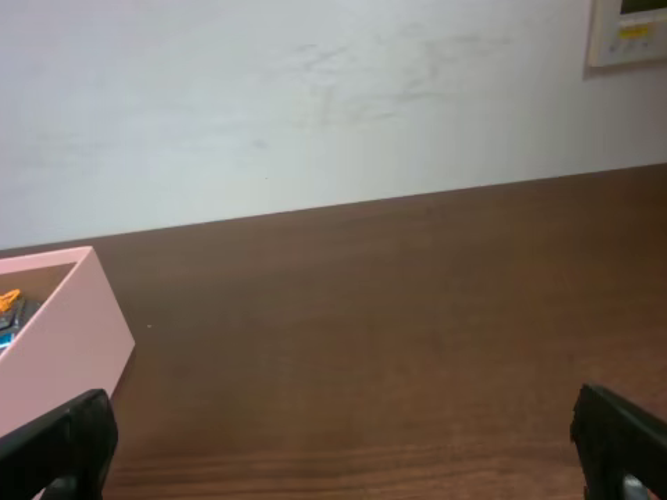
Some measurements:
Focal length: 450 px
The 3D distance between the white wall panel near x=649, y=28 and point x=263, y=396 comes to 24.0 in.
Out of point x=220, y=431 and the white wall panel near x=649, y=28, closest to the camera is point x=220, y=431.
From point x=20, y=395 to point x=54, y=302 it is 2.6 in.
